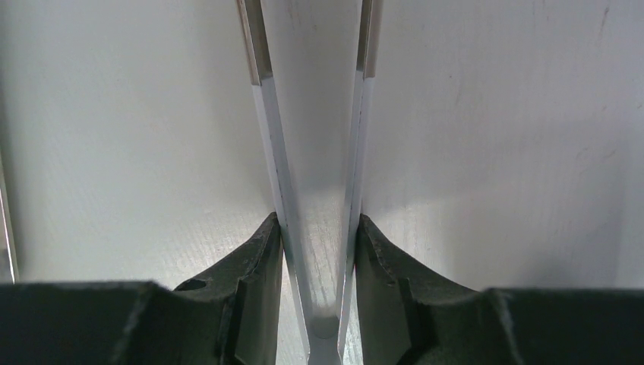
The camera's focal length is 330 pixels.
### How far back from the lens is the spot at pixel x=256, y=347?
about 7.3 centimetres

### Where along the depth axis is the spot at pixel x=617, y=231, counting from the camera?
about 15.2 centimetres

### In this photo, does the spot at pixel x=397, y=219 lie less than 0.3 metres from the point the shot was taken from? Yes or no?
yes

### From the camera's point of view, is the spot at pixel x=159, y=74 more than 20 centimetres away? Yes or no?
no

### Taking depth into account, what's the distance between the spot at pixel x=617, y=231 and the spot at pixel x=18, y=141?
about 26.8 centimetres

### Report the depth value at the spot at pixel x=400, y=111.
about 13.1 centimetres

